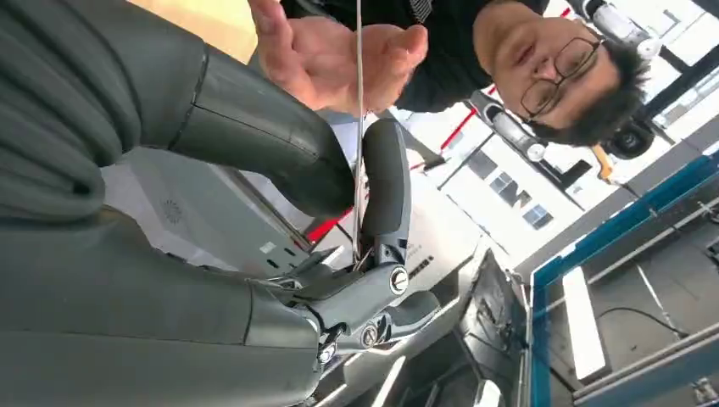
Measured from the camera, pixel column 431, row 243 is 5.38 m away.
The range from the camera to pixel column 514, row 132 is 1.81 m.
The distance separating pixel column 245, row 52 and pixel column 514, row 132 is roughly 1.52 m.
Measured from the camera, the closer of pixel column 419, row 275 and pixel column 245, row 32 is pixel column 245, row 32.
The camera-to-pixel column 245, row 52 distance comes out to 0.63 m.
